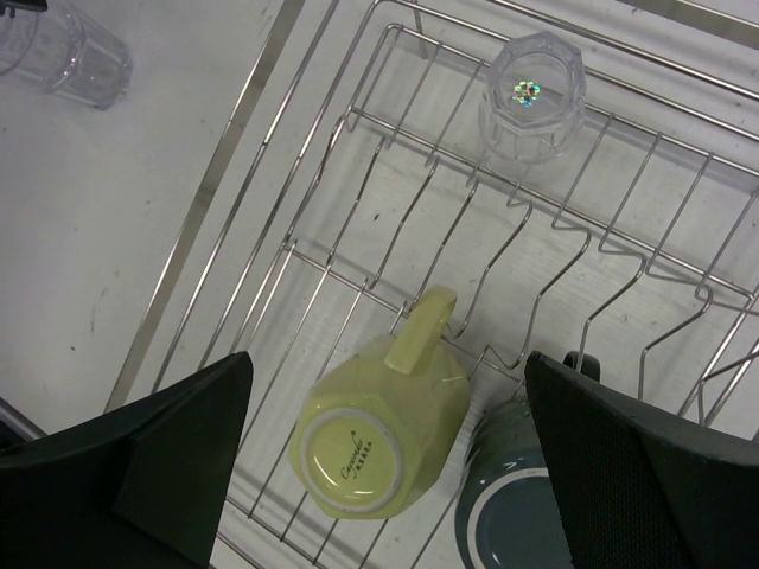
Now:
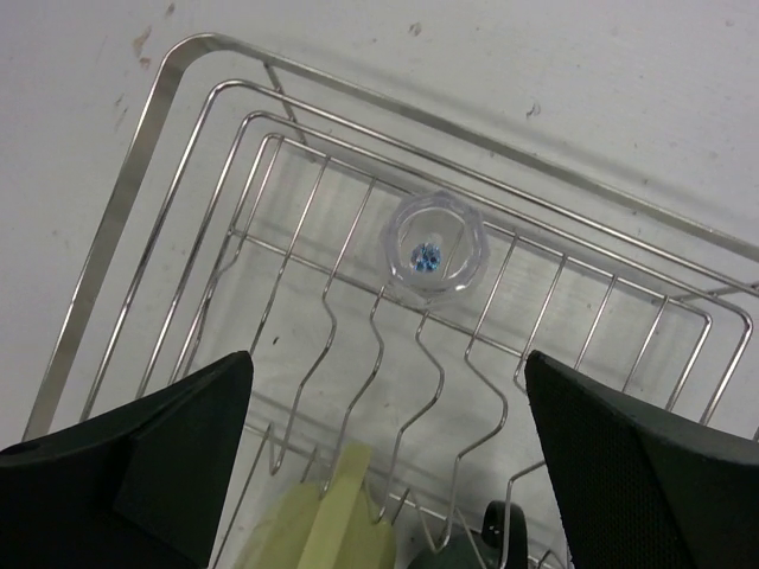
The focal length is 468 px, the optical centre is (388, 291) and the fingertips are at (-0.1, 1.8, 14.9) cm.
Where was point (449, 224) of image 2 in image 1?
[550, 76]
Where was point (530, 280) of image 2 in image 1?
[619, 168]
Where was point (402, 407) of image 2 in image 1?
[485, 283]
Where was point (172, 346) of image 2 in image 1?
[282, 220]
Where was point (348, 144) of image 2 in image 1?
[459, 20]
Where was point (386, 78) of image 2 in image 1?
out of view
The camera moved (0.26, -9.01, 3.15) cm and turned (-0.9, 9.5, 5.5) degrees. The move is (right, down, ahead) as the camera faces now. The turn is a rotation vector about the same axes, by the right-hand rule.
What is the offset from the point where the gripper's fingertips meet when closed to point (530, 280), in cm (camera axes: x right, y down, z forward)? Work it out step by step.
In image 1: (619, 168)
Lens distortion: small
Corrected for the turn = (619, 168) rotated by (0.9, -9.5, -5.5) degrees = (518, 151)
Disparity in y = 151 - 280 = -129 px
Pixels from centre = 151 - 291 = -140 px
Depth = (focal length * move down - pixels from centre * move ahead) / disparity = (468 * (-9.01) - (-140) * 3.15) / (-129) = (-4216.68 - (-441)) / (-129) = -3775.68 / (-129) = 29.3 cm
Right of the camera = (x - centre x) * depth / focal length = (530 - 388) * 29.3 / 468 = 8.9 cm
Down from the camera = (y - centre y) * depth / focal length = (280 - 291) * 29.3 / 468 = -0.7 cm
Offset = (right, down, depth) - fingertips = (8.9, -0.7, 29.3) - (-0.1, 1.8, 14.9) = (9.0, -2.5, 14.4) cm
Would closing now pinch that exact spot? no
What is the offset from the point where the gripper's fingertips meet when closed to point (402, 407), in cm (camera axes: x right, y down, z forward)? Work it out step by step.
In image 1: (485, 283)
Lens distortion: small
Corrected for the turn = (485, 283) rotated by (0.9, -9.5, -5.5) degrees = (405, 270)
Disparity in y = 270 - 407 = -137 px
Pixels from centre = 270 - 291 = -21 px
Depth = (focal length * move down - pixels from centre * move ahead) / disparity = (468 * (-9.01) - (-21) * 3.15) / (-137) = (-4216.68 - (-66.15)) / (-137) = -4150.53 / (-137) = 30.3 cm
Right of the camera = (x - centre x) * depth / focal length = (402 - 388) * 30.3 / 468 = 0.9 cm
Down from the camera = (y - centre y) * depth / focal length = (407 - 291) * 30.3 / 468 = 7.5 cm
Offset = (right, down, depth) - fingertips = (0.9, 7.5, 30.3) - (-0.1, 1.8, 14.9) = (1.0, 5.7, 15.4) cm
Would closing now pinch that exact spot? no
